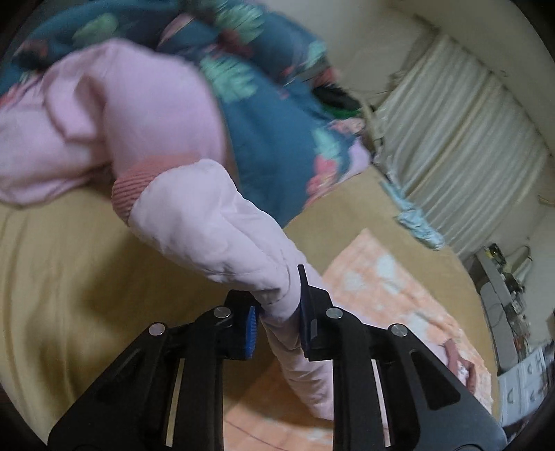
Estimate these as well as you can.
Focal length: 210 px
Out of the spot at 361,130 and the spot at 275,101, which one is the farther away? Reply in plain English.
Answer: Between the spot at 361,130 and the spot at 275,101, the greater distance from the camera belongs to the spot at 361,130.
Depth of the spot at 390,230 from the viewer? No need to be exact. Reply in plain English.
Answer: The spot at 390,230 is at a depth of 75 centimeters.
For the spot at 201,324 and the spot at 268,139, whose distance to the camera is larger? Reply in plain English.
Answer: In this photo, of the spot at 201,324 and the spot at 268,139, the more distant one is the spot at 268,139.
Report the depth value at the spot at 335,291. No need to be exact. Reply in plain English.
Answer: The spot at 335,291 lies at roughly 37 centimeters from the camera.
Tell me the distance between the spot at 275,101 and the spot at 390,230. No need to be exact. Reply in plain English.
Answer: The segment joining the spot at 275,101 and the spot at 390,230 has a length of 64 centimeters.
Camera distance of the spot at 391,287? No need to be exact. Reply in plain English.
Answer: The distance from the camera to the spot at 391,287 comes out to 47 centimeters.
